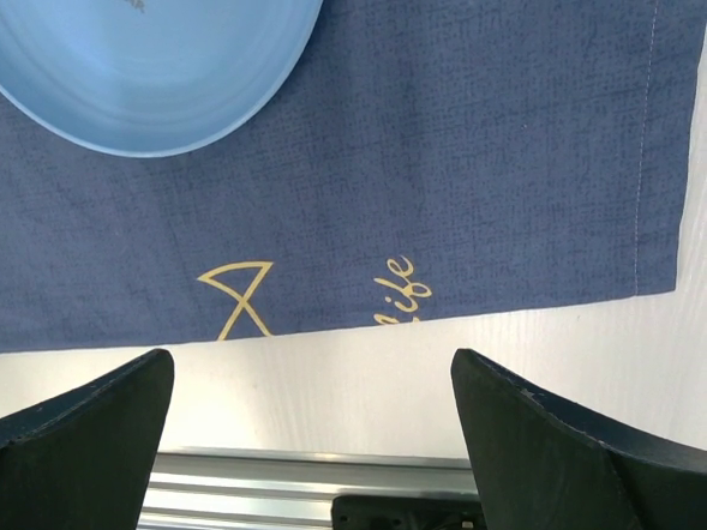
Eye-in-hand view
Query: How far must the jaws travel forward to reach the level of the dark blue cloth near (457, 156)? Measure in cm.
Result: 12.8
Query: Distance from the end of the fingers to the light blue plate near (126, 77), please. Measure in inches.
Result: 7.6
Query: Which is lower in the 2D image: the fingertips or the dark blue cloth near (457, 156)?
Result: the fingertips
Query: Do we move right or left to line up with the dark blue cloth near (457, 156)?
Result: right
